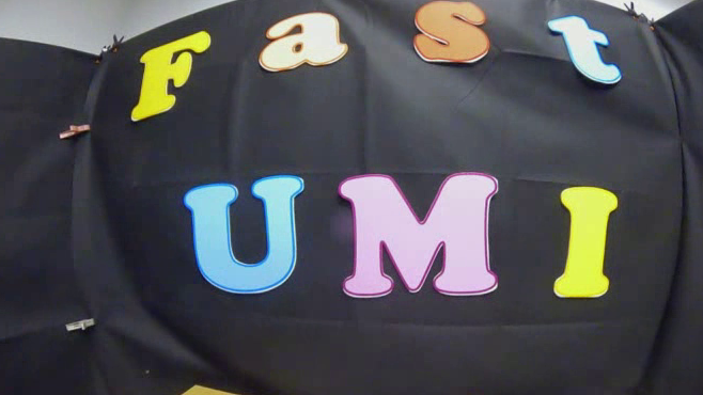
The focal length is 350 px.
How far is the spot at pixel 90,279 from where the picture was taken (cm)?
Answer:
97.2 cm
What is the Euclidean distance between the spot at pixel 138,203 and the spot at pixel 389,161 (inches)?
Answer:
31.5 in
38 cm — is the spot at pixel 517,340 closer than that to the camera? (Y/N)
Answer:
N
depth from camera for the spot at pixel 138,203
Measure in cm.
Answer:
99.5 cm
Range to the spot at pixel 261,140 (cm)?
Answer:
89.1 cm
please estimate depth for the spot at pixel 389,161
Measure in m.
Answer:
0.804 m
